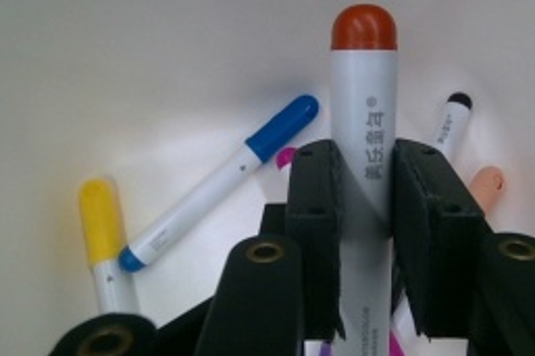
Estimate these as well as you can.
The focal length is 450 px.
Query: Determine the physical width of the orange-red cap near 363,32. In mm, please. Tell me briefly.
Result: Maybe 14mm.
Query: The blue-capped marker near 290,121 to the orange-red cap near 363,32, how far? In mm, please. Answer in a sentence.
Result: The distance is about 154mm.
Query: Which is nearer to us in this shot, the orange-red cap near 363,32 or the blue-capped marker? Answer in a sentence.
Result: The orange-red cap is nearer the lens.
